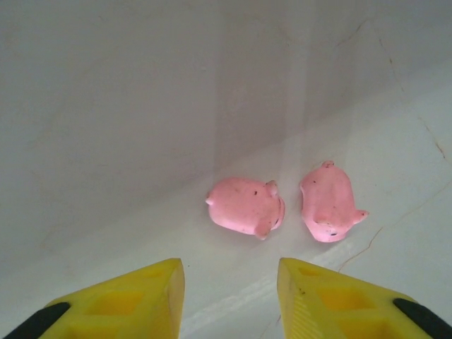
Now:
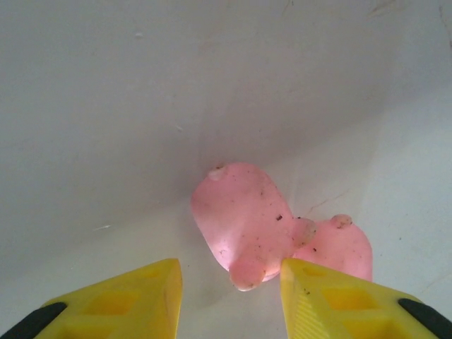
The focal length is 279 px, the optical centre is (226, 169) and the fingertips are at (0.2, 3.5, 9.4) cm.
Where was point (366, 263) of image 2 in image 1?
[347, 186]
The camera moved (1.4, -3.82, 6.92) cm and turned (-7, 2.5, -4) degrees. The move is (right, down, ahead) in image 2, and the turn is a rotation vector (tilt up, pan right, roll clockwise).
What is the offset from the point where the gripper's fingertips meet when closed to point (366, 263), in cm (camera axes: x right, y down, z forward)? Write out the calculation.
Match in image 1: (347, 186)
Lens distortion: small
Without the rotation = (347, 186) rotated by (7, -2.5, 4) degrees = (332, 160)
Disparity in y = 160 - 263 = -103 px
Pixels from centre = 160 - 169 = -9 px
Depth = (focal length * move down - pixels from centre * move ahead) / disparity = (279 * (-3.82) - (-9) * 6.92) / (-103) = (-1065.78 - (-62.28)) / (-103) = -1003.5 / (-103) = 9.7 cm
Right of the camera = (x - centre x) * depth / focal length = (366 - 226) * 9.7 / 279 = 4.9 cm
Down from the camera = (y - centre y) * depth / focal length = (263 - 169) * 9.7 / 279 = 3.3 cm
From the fingertips = (right, down, depth) - fingertips = (4.9, 3.3, 9.7) - (0.2, 3.5, 9.4) = (4.7, -0.2, 0.3) cm
Would the fingertips close on that exact spot? maybe
